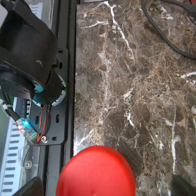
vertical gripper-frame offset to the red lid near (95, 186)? 1.2 cm down
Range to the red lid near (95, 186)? about 10.5 cm
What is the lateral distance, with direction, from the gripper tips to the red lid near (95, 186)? 0.8 cm left
